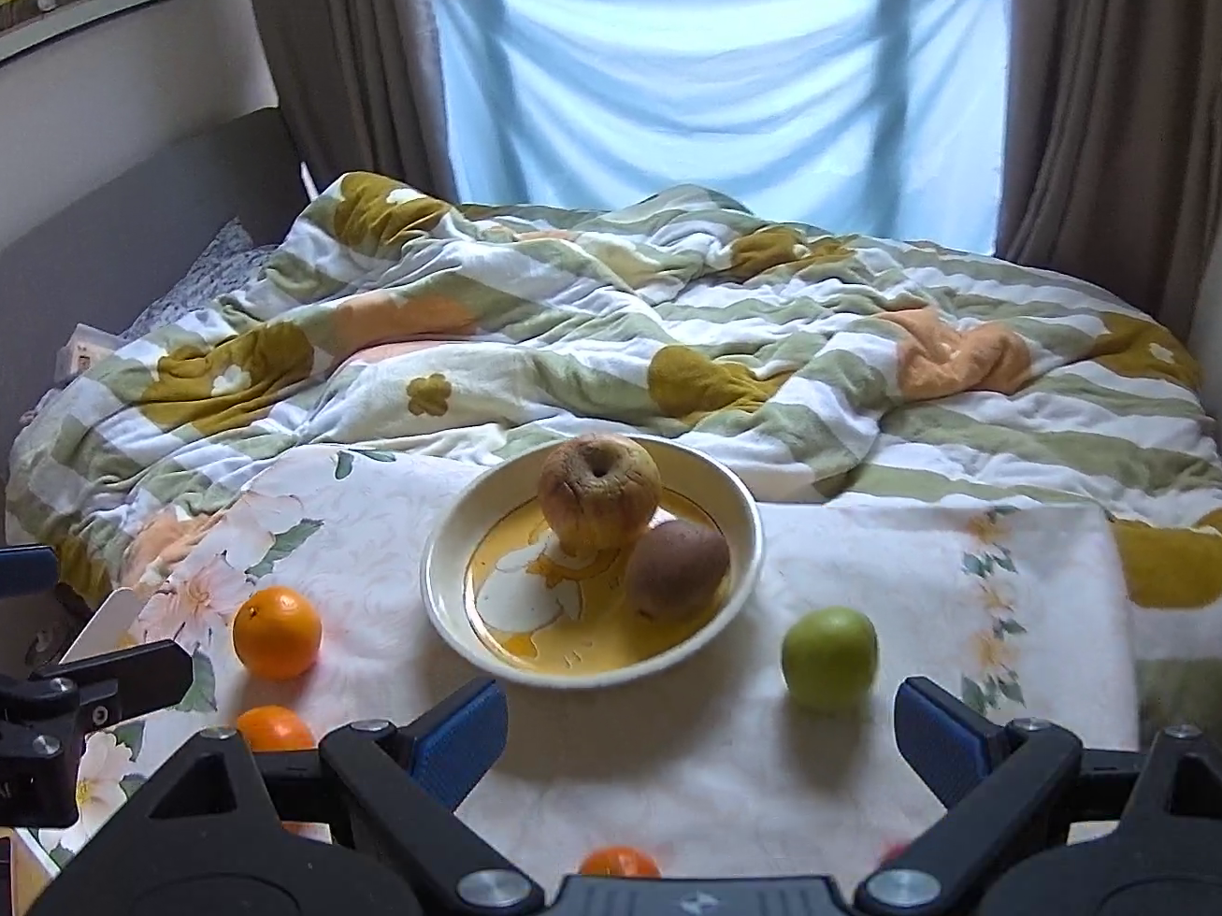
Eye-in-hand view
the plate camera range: 42.8 centimetres
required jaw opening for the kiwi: 4.8 centimetres
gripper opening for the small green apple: 4.6 centimetres
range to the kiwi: 35.6 centimetres
